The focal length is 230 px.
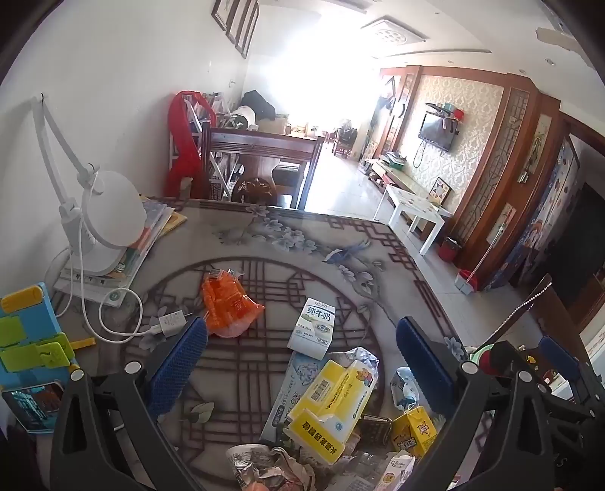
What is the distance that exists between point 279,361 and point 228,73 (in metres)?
2.351

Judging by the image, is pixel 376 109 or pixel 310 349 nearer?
pixel 310 349

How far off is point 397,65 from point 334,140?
228.0cm

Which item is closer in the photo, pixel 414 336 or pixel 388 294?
pixel 414 336

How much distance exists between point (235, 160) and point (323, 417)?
5.379 ft

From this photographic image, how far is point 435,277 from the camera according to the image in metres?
1.962

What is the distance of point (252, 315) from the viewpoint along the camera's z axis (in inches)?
13.24

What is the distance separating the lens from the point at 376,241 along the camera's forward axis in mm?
670

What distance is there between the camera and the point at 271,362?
1.050ft

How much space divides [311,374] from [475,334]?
1936 mm

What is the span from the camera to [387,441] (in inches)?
9.12

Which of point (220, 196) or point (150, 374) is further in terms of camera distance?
point (220, 196)

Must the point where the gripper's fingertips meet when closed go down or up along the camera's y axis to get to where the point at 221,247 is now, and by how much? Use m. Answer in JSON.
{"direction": "up", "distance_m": 0.049}

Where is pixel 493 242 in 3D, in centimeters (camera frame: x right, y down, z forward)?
(182.5, -11.7, 167.1)

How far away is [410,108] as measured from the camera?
3121 mm

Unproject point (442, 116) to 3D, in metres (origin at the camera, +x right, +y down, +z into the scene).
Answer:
(1.934, -1.903, 2.350)

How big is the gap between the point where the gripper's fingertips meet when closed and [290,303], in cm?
29.5

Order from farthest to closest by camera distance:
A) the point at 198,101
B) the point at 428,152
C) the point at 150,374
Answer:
1. the point at 428,152
2. the point at 198,101
3. the point at 150,374

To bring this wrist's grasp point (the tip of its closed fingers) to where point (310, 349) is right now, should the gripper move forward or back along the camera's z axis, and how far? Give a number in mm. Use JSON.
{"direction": "forward", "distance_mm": 161}

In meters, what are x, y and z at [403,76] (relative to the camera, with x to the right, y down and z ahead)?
(1.900, -3.351, 3.103)

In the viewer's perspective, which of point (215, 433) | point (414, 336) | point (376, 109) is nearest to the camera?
point (414, 336)

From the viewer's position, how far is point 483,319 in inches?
64.46

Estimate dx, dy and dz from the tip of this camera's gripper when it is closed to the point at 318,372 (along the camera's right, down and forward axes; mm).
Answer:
(22, 126, 155)

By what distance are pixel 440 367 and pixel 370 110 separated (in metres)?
5.411

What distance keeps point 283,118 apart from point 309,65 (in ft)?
6.344

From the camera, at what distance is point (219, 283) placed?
1.134 feet

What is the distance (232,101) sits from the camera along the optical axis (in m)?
2.299
